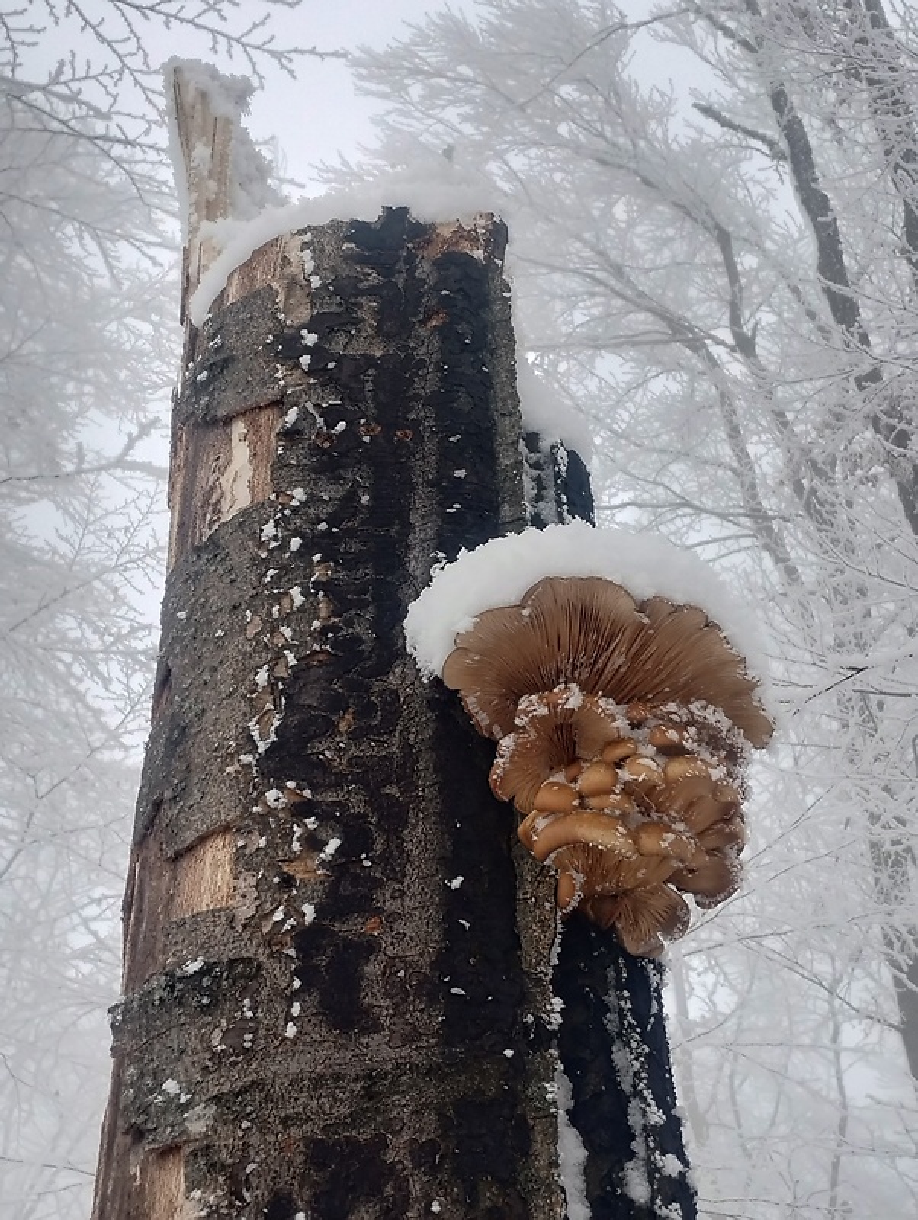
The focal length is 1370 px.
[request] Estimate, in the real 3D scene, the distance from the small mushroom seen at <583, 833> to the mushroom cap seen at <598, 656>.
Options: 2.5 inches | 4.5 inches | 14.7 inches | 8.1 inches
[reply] 4.5 inches
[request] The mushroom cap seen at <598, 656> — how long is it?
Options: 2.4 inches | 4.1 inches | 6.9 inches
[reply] 6.9 inches
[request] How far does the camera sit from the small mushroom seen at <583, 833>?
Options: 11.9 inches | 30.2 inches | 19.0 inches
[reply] 30.2 inches
